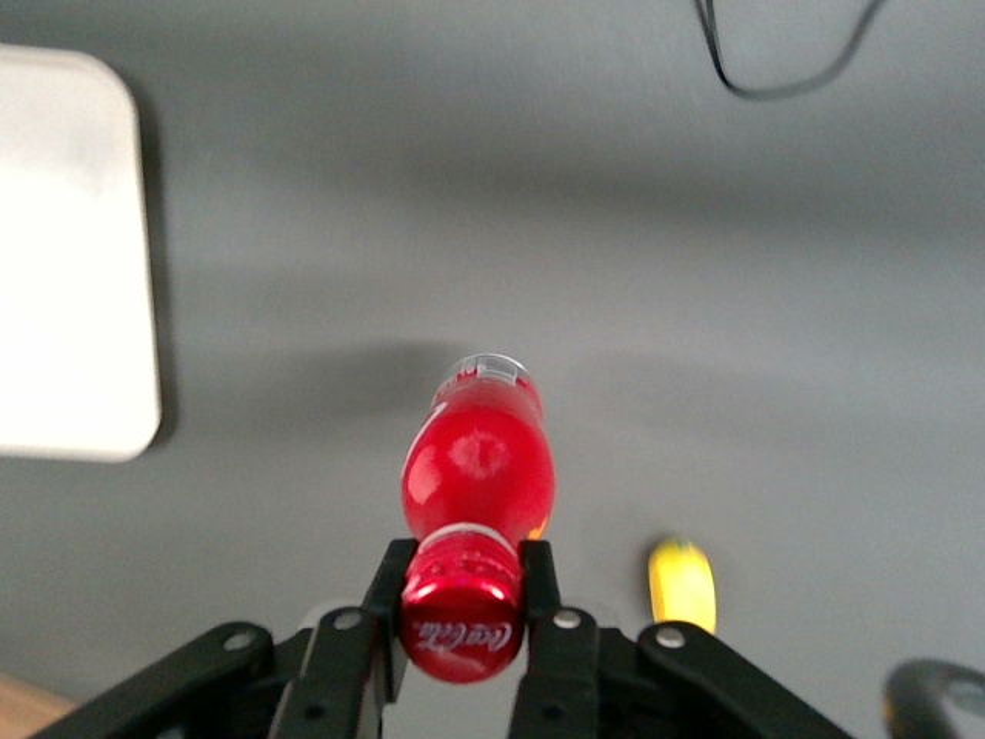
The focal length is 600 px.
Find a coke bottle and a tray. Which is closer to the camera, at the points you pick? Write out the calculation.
Coke bottle: at (479, 470), depth: about 17.3 cm
Tray: at (70, 262), depth: about 39.9 cm
Compare the depths: 17.3 < 39.9
Closer: coke bottle
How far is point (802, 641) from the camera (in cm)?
50.2
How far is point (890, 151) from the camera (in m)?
0.397
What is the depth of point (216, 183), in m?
0.390
